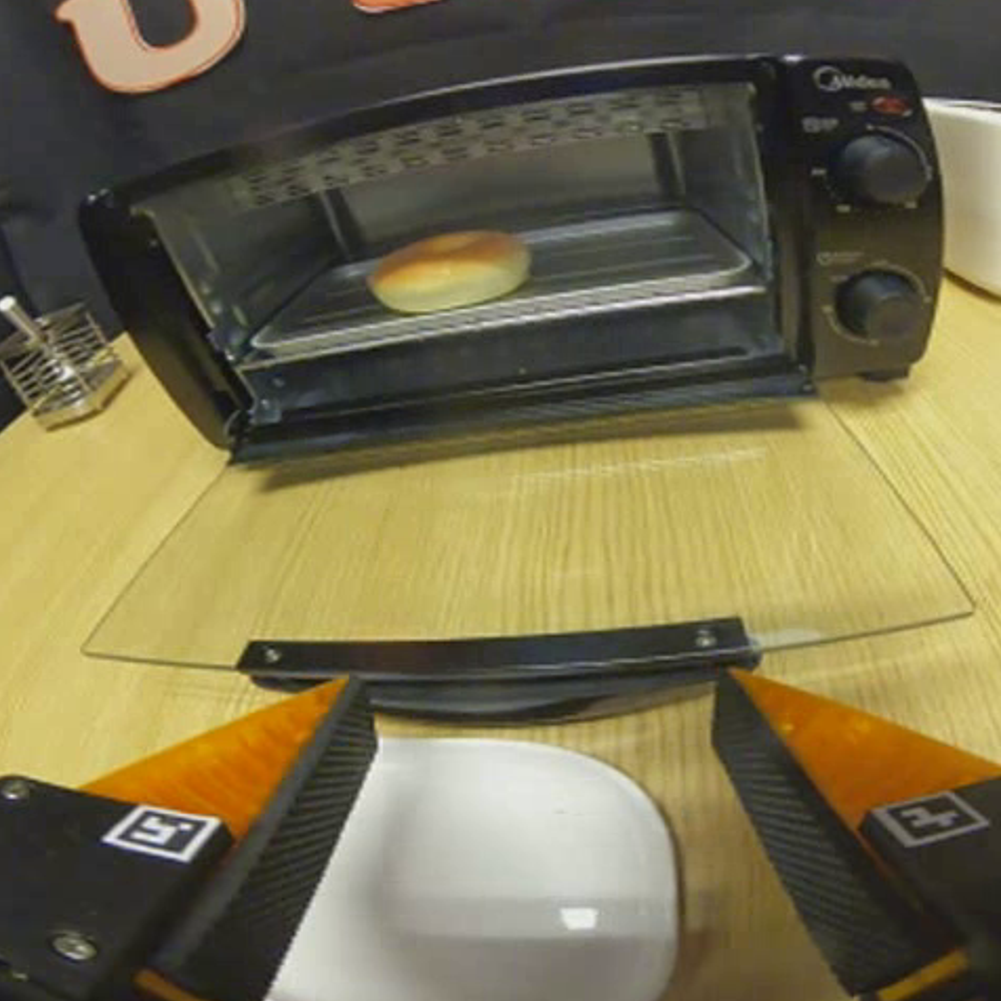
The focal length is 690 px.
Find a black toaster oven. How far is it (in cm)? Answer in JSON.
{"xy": [854, 217], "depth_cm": 22.2}
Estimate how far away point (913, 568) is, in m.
0.202
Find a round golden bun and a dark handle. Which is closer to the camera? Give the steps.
Round golden bun: pixel (448, 270), depth ≈ 29.4 cm
Dark handle: pixel (495, 652), depth ≈ 19.2 cm
Compare the depths: 19.2 < 29.4
Answer: dark handle
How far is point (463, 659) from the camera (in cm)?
19.1
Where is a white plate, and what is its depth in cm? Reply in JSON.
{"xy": [486, 890], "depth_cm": 14.0}
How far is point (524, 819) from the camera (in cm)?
15.6
